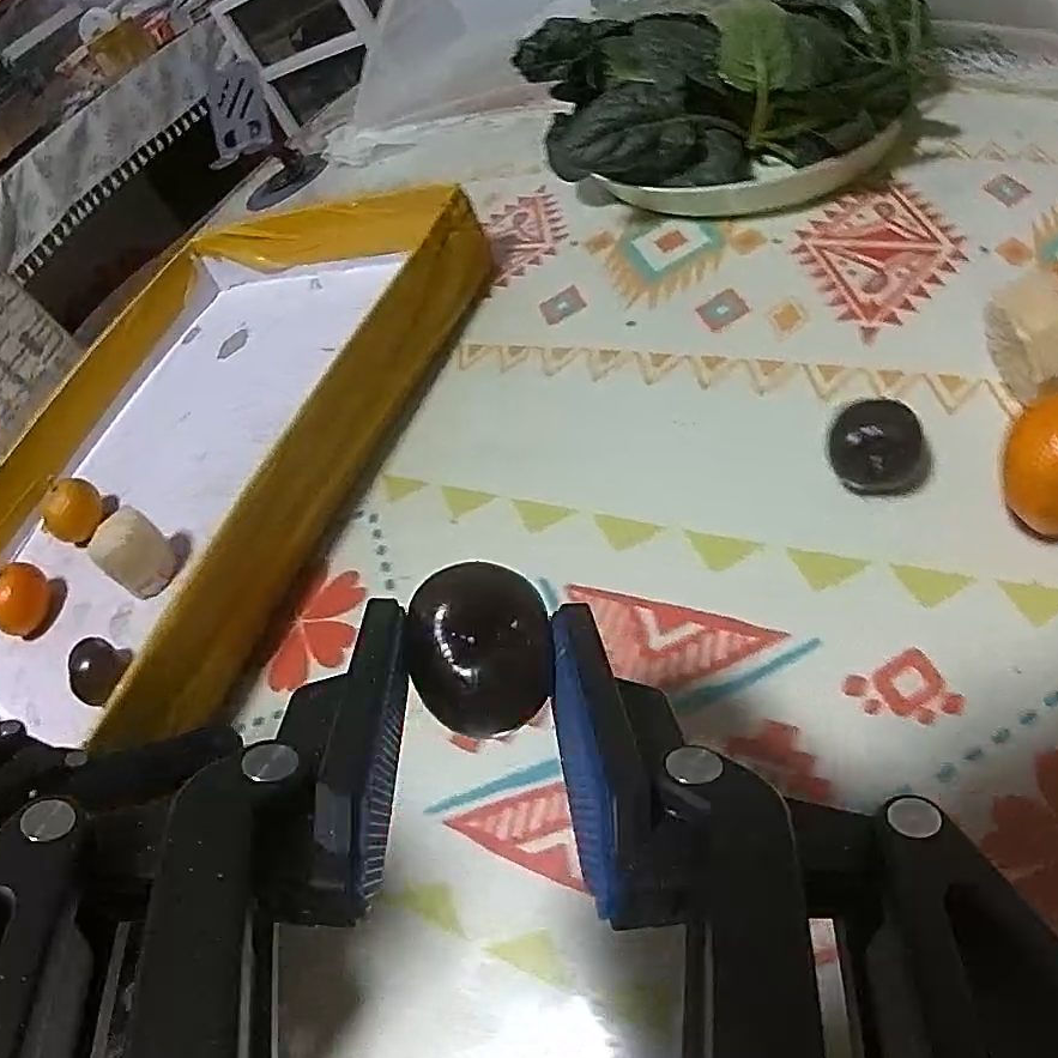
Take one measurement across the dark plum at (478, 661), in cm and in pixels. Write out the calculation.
Real span: about 2.9 cm
Edge pixels: (478, 561), (478, 738)
Span in pixels = 738 - 561 = 177 px
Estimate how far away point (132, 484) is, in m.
0.352
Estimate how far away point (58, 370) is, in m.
0.970
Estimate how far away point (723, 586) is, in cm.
18.8
